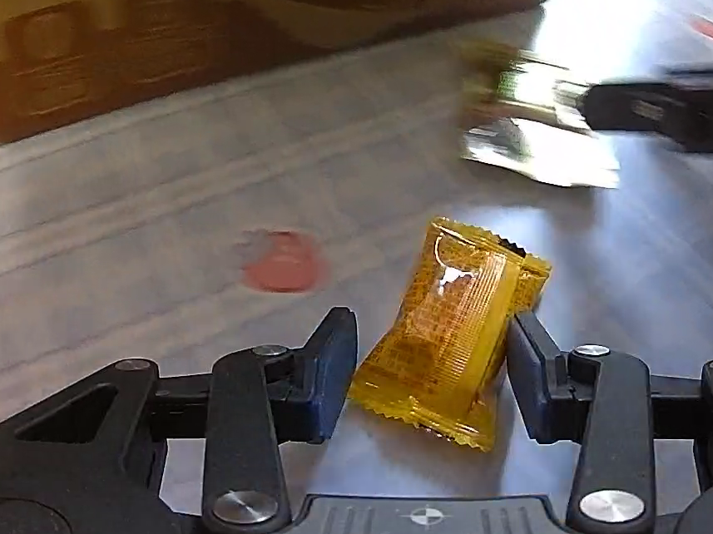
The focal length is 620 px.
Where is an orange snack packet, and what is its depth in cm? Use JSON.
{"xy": [450, 334], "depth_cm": 15.0}
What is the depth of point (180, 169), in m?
0.210
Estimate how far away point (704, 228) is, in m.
0.227
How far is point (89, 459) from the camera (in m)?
0.063
